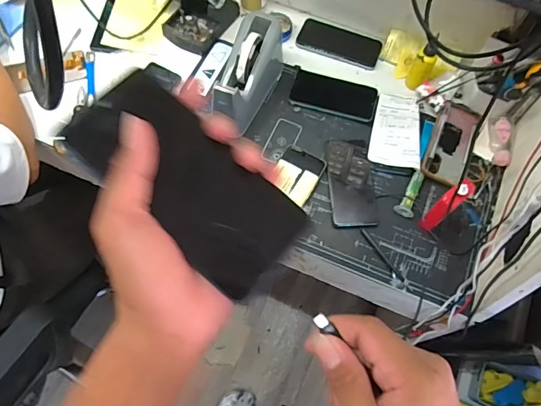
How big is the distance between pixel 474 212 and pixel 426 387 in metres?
0.522

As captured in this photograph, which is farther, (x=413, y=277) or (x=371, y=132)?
(x=371, y=132)

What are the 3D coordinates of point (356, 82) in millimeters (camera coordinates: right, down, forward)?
(162, -225, 772)

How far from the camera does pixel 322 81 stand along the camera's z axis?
77.3 cm

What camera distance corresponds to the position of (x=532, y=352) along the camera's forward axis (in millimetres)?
698

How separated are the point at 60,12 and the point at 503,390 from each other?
1250 mm

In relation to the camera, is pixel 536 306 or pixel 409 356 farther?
pixel 536 306

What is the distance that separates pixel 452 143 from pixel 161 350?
63.4 centimetres

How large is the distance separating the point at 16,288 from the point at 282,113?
62.0 cm

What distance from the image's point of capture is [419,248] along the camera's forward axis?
0.653 meters

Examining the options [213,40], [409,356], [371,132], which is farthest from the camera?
[213,40]

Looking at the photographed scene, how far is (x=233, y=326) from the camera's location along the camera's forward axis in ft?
4.274

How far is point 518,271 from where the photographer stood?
0.512 metres

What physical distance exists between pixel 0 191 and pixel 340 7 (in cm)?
67.5

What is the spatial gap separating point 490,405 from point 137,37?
3.645ft

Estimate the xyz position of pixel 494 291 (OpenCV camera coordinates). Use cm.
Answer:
(30.4, 12.0, 54.7)

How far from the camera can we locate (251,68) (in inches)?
27.42

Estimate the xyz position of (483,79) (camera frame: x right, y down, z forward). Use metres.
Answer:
(0.362, -0.210, 0.693)

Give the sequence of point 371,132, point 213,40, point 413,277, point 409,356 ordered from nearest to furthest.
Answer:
1. point 409,356
2. point 413,277
3. point 371,132
4. point 213,40

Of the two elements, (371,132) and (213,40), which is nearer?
(371,132)

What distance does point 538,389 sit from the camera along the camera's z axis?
2.982ft

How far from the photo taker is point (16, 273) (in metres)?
0.832

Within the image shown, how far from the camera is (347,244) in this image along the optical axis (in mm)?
653
